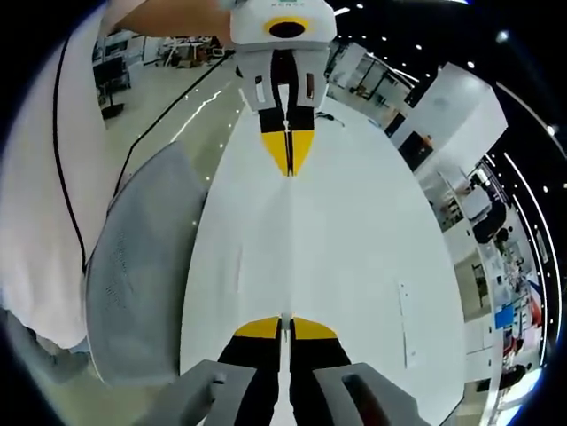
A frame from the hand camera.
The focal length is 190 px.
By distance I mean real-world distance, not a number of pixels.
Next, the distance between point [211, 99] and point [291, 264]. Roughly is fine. 139 inches.
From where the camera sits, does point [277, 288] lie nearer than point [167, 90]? Yes.
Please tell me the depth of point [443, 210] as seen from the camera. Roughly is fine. 95 inches.
